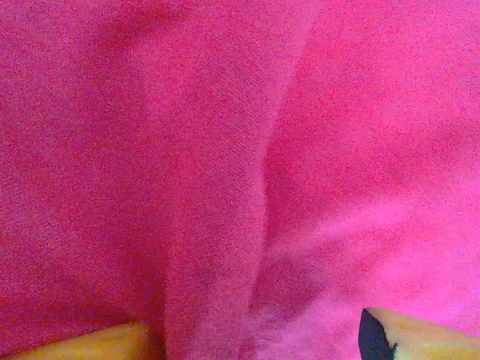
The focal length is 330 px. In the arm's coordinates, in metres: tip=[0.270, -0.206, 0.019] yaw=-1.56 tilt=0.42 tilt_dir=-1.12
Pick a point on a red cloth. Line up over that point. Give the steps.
Red cloth: at (187, 147)
Spot straight below the gripper: (255, 320)
Error right in the image ≈ -0.015 m
Error up in the image ≈ 0.051 m
Image right, in the arm's axes = (cos(yaw), sin(yaw)) = (cos(-1.56), sin(-1.56)) = (0.011, -1.000)
Image up, in the arm's axes = (-sin(yaw), cos(yaw)) = (1.000, 0.011)
Move = error right × image right + error up × image up = -0.015 × (0.011, -1.000) + 0.051 × (1.000, 0.011) = (0.051, 0.016) m
New position = tip + move = (0.270, -0.206) + (0.051, 0.016) = (0.321, -0.190) m
Length of the move = √(0.051² + 0.016²) = 0.053 m
Lined up to begin with (within 0.02 m)? 0.053 ≥ 0.02, so no
